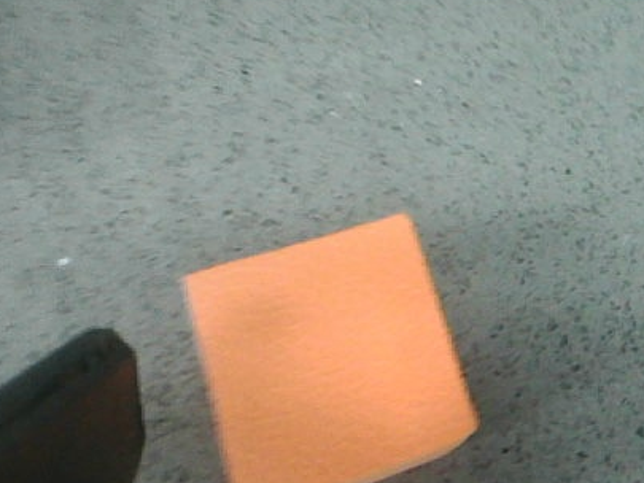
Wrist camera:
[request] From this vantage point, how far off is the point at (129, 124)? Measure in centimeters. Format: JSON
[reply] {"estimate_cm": 26.7}
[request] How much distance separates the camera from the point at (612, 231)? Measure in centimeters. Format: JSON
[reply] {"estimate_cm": 26.1}
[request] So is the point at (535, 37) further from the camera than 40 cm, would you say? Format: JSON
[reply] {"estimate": false}
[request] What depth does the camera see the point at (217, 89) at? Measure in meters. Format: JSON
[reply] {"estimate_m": 0.274}
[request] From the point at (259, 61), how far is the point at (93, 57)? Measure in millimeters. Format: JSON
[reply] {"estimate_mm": 56}
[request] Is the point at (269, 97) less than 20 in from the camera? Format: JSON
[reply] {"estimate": true}
